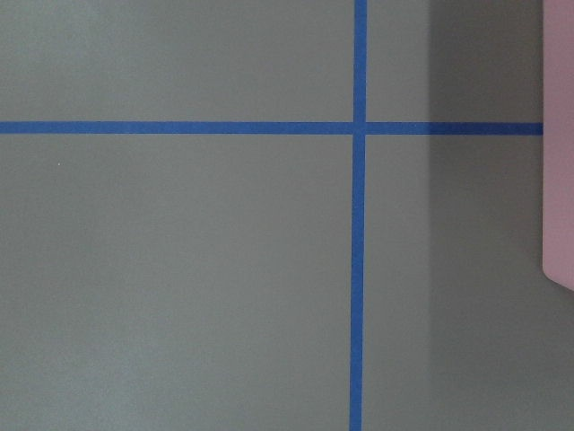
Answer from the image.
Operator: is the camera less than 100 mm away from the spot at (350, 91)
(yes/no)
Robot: No
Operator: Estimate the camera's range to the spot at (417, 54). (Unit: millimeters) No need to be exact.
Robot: Approx. 329 mm
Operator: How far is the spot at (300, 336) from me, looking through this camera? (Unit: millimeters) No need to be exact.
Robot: Approx. 341 mm
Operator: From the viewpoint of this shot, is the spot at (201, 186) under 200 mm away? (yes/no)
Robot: No
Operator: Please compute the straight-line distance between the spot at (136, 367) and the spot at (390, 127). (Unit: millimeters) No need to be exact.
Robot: Approx. 286 mm
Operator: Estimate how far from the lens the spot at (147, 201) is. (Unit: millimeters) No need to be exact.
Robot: Approx. 341 mm
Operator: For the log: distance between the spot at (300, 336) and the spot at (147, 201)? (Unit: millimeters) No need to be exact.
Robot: Approx. 167 mm
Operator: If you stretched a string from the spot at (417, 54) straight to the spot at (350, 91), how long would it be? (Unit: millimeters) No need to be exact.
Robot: Approx. 60 mm
